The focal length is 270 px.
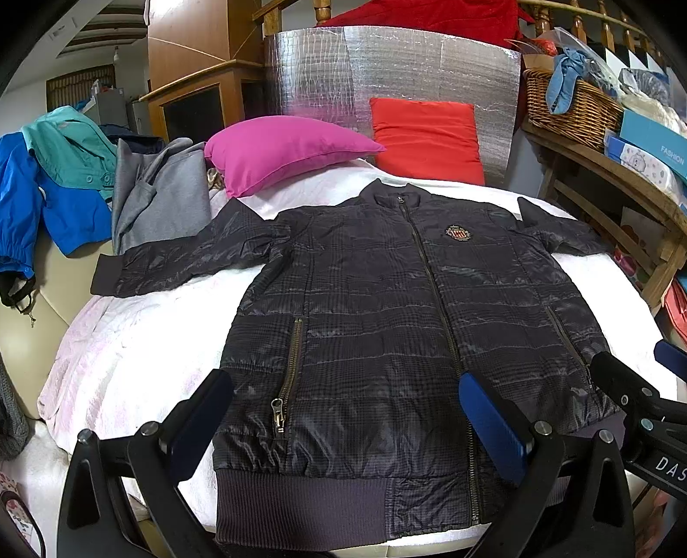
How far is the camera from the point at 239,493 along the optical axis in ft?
0.495

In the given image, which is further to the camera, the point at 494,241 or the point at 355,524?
the point at 494,241

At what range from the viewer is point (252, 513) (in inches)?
5.46

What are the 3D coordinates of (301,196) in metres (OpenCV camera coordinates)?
(-0.100, -0.198, 0.617)

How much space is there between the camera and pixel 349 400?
20.5 cm

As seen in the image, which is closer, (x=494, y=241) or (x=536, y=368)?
(x=536, y=368)

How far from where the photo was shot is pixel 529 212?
444 mm

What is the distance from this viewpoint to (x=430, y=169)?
0.787 m

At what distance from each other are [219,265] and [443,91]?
3.274ft

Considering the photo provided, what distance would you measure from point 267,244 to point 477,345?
1.040 ft

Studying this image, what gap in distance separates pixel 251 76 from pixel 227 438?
3.551 feet

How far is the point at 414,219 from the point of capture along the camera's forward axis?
0.493 meters

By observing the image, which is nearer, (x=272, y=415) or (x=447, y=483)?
(x=447, y=483)

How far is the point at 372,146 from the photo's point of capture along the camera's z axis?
1.986 ft

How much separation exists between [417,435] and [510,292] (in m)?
0.244

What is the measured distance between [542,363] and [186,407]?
308 millimetres

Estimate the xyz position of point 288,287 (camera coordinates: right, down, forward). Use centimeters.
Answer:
(-7.2, 1.0, 34.4)

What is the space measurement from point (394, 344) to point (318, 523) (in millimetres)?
183

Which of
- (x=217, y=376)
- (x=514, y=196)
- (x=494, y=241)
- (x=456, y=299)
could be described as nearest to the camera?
(x=217, y=376)

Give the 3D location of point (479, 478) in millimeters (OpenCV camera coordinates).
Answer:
(111, 160, 151)

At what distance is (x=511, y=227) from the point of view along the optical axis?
456 millimetres

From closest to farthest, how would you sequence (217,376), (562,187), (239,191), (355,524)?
1. (217,376)
2. (355,524)
3. (239,191)
4. (562,187)

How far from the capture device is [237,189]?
1.588ft
